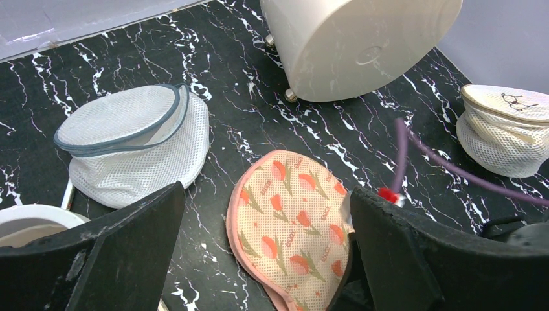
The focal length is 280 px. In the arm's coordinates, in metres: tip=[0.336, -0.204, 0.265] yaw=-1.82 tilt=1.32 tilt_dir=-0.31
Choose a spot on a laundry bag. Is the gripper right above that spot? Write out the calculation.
Laundry bag: at (134, 136)
Going straight down, the gripper lands at: (224, 250)
Offset right in the picture ≈ -0.118 m
Offset up in the picture ≈ 0.109 m
Picture right, in the arm's axes = (cos(yaw), sin(yaw)) = (cos(-1.82), sin(-1.82)) = (-0.247, -0.969)
Picture up, in the arm's axes = (-sin(yaw), cos(yaw)) = (0.969, -0.247)
Move = offset right * picture right + offset up * picture up = -0.118 * (-0.247, -0.969) + 0.109 * (0.969, -0.247) = (0.135, 0.087) m
Goal = tip + move = (0.336, -0.204) + (0.135, 0.087) = (0.471, -0.117) m
Length of the move = sqrt(0.135^2 + 0.087^2) = 0.161 m
Lined up (within 0.02 m)? 0.161 >= 0.02, so no
